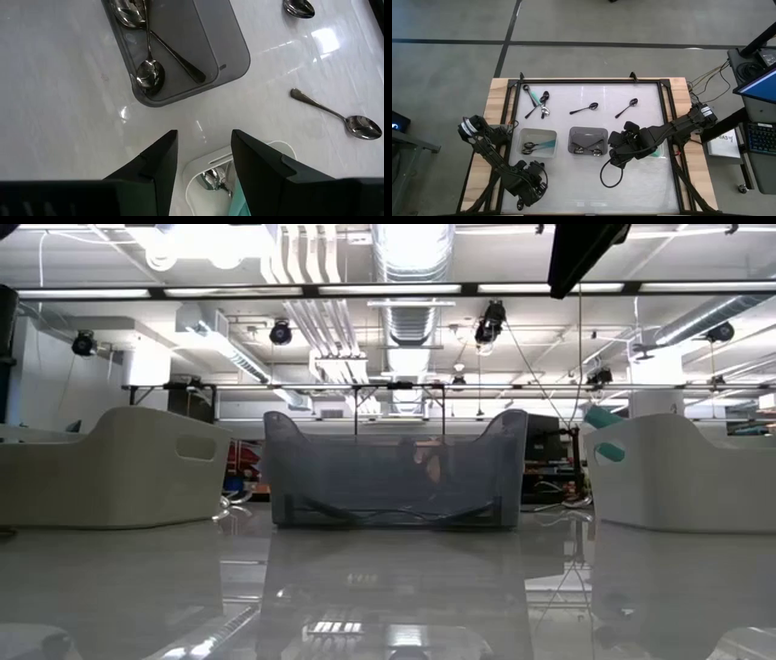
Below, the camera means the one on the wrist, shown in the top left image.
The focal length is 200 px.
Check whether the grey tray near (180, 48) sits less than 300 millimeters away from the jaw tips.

Yep.

